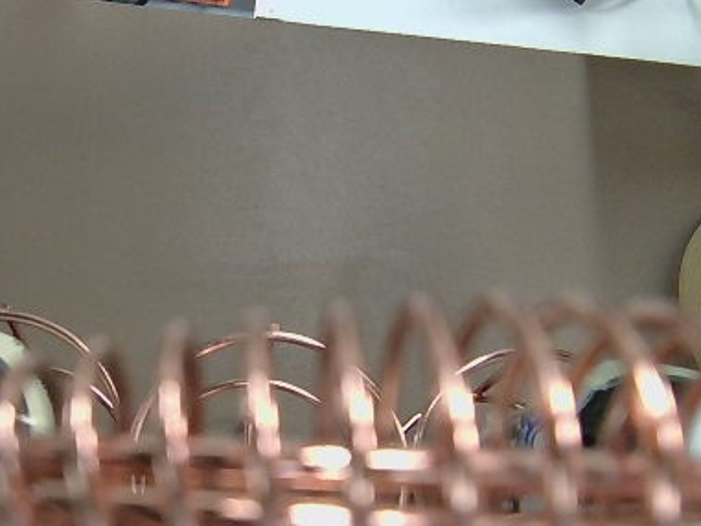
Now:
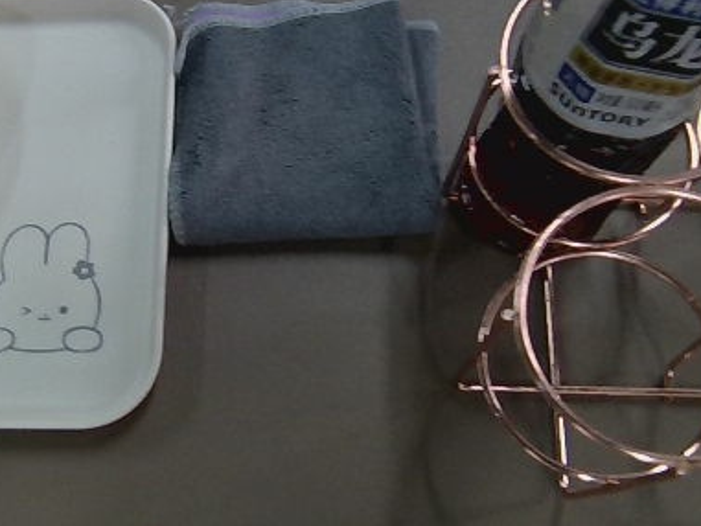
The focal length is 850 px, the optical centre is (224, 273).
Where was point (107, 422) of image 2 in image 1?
out of view
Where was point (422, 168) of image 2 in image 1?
out of view
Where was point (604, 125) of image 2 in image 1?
out of view
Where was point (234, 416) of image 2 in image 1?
out of view
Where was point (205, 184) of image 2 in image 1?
out of view
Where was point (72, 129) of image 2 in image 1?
out of view
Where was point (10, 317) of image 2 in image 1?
out of view
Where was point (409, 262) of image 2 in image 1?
out of view
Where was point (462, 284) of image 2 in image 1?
out of view
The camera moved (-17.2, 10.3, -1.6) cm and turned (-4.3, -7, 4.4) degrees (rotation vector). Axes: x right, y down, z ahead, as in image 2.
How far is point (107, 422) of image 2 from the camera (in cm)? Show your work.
Same point in image 1: out of view, so can't triangulate
Estimated depth: about 36.3 cm
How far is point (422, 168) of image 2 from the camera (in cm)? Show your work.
Same point in image 1: out of view, so can't triangulate
Estimated depth: about 38.0 cm
